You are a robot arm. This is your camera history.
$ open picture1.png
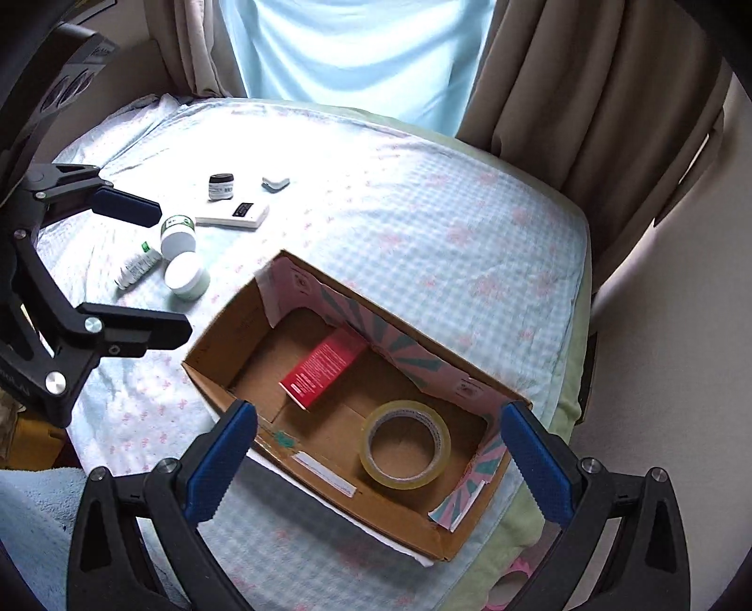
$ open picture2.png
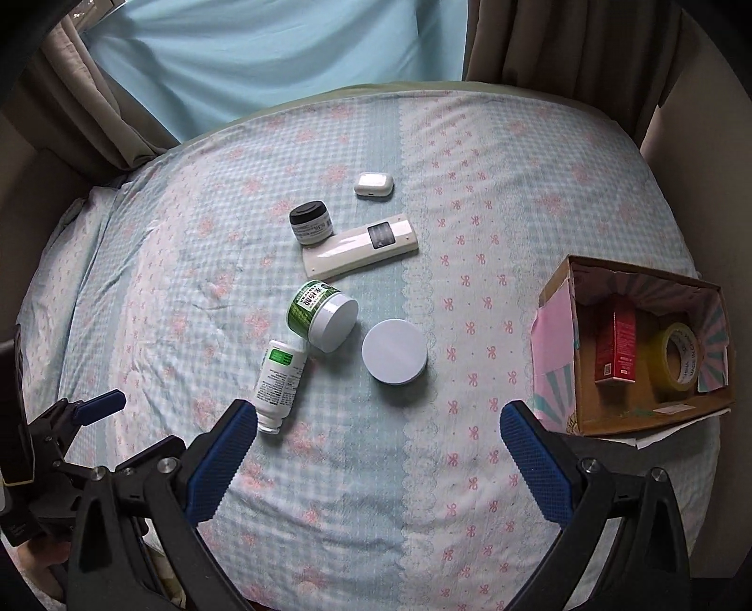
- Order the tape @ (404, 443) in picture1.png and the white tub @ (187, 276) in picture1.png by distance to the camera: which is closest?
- That would be the tape.
